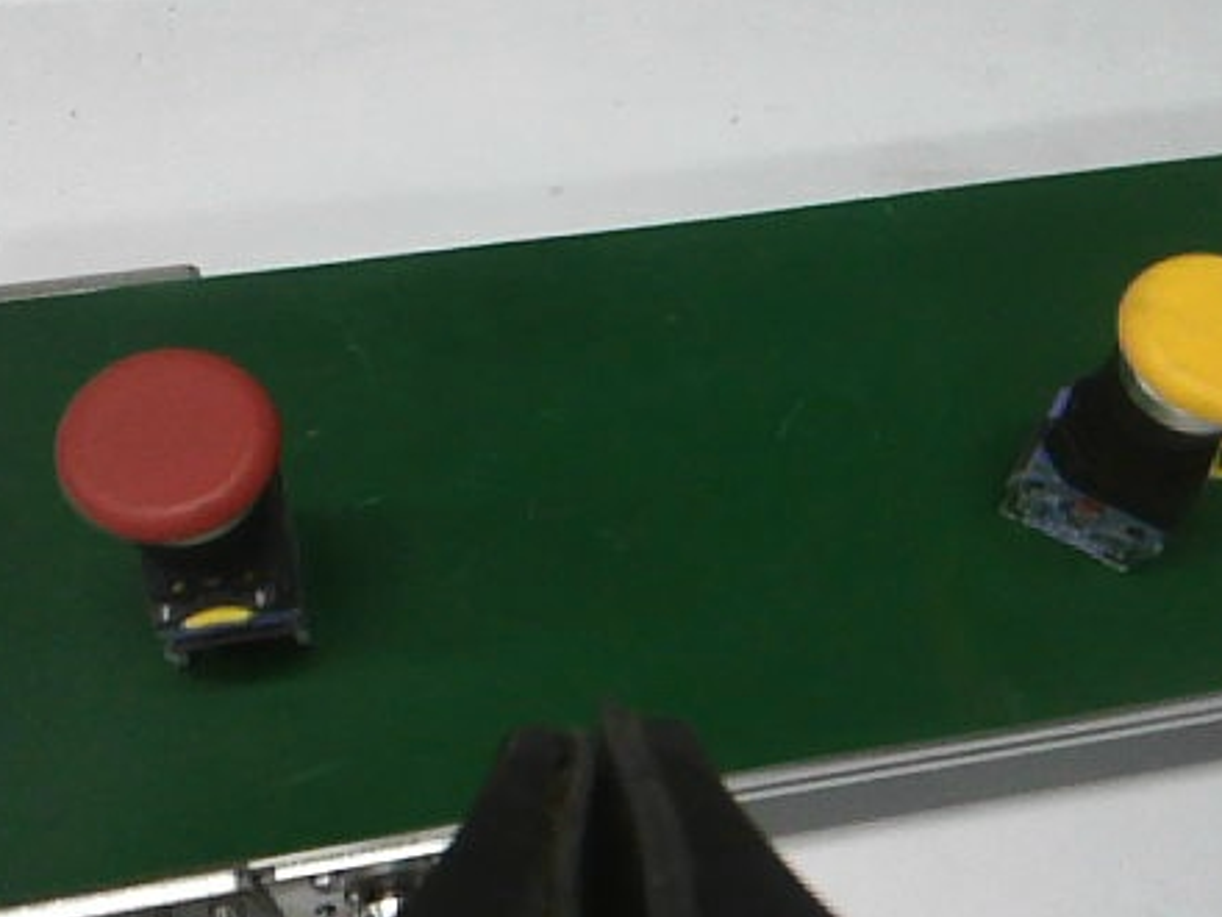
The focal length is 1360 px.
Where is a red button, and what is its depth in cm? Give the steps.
Pixel: (170, 440)
Edge pixels: (56, 445), (279, 445)
Size in pixels = 279 - 56 = 223 px
Physical size ≈ 4.0 cm
Distance from the camera = focal length × physical size / size in pixels = 1360 × 4.0 / 223 = 24.4 cm
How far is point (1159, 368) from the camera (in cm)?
26.4
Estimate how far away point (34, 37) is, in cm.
46.2
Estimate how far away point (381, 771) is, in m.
0.291
